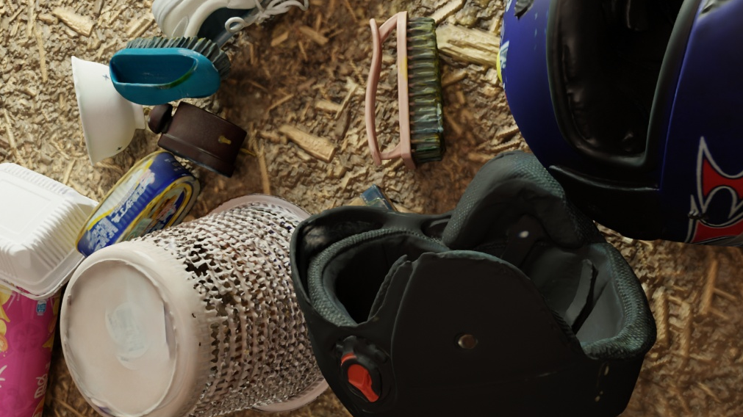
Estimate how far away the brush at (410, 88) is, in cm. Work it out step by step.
Edge pixels: (403, 11), (409, 165)
Physical span parallel to the image plane ≈ 14.4 cm
Span in pixels = √((409 − 403)² + (165 − 11)²) = 154 px
Focal length ≈ 670 px
Distance from the camera = focal length × physical span / span in pixels = 670 × 14.4 / 154 = 62.6 cm
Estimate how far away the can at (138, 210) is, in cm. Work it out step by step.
Edge pixels: (180, 161), (85, 257)
Physical span parallel to the image plane ≈ 14.6 cm
Span in pixels = √((180 − 85)² + (257 − 161)²) = 135 px
Distance from the camera = focal length × physical span / span in pixels = 670 × 14.6 / 135 = 72.5 cm
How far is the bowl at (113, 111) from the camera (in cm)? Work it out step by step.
Edge pixels: (73, 56), (96, 163)
Physical span parallel to the image plane ≈ 12.2 cm
Span in pixels = √((96 − 73)² + (163 − 56)²) = 109 px
Distance from the camera = focal length × physical span / span in pixels = 670 × 12.2 / 109 = 75.0 cm
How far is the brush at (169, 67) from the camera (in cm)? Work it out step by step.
Edge pixels: (110, 75), (229, 65)
Physical span parallel to the image plane ≈ 12.0 cm
Span in pixels = √((229 − 110)² + (75 − 65)²) = 119 px
Distance from the camera = focal length × physical span / span in pixels = 670 × 12.0 / 119 = 67.6 cm
